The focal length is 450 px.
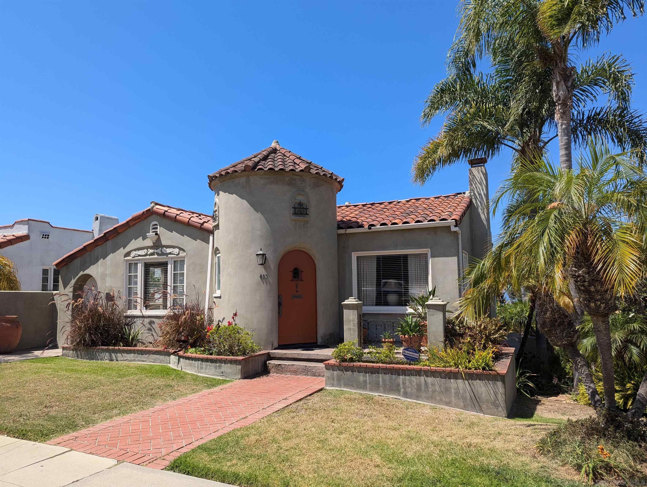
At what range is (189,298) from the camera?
14.0 m

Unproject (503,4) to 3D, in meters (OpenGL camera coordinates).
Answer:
(4.59, 6.11, -11.45)

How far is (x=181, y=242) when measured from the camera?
47.6ft

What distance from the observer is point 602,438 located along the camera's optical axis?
6211 millimetres

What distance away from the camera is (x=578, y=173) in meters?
6.52

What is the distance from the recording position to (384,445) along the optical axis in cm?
634

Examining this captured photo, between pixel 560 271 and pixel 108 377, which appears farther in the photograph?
pixel 108 377

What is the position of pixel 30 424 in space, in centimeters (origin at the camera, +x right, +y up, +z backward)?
(-471, -291, -720)

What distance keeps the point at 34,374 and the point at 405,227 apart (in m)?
10.3

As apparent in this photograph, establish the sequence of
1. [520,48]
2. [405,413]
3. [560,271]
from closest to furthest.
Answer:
[560,271] < [405,413] < [520,48]

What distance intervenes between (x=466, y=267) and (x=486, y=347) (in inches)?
155

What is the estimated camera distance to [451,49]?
14328mm

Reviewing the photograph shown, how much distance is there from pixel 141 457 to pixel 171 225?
9.80 metres

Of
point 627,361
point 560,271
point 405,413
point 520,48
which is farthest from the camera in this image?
point 520,48

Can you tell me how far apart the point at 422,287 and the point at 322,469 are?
7919 mm

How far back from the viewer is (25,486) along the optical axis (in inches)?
199

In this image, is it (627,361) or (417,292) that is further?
(417,292)

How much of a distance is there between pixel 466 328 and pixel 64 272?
14.5 metres

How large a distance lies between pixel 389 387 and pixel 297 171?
6.20 m

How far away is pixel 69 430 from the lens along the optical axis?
23.0ft

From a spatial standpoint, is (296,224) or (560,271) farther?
(296,224)

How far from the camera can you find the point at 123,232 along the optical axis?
1550 cm

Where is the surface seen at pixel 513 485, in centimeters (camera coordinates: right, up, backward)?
(219, -279, -516)
